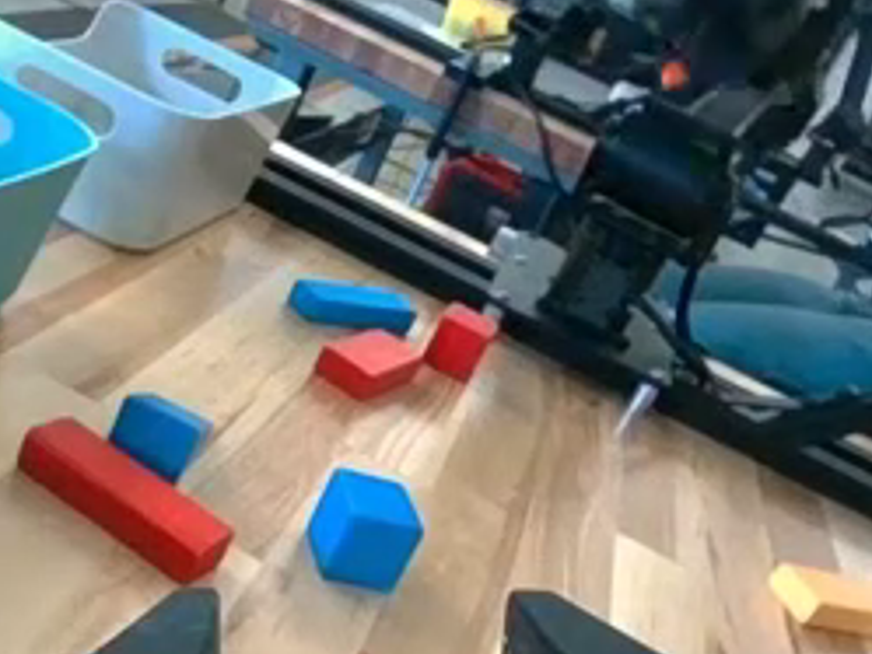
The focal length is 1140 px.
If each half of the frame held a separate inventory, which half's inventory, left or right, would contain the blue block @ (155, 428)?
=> Left.
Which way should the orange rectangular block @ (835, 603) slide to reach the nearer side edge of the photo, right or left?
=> Right.
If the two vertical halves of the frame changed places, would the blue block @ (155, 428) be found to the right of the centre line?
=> Yes.
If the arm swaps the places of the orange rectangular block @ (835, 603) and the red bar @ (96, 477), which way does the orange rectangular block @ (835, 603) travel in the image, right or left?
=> Left.
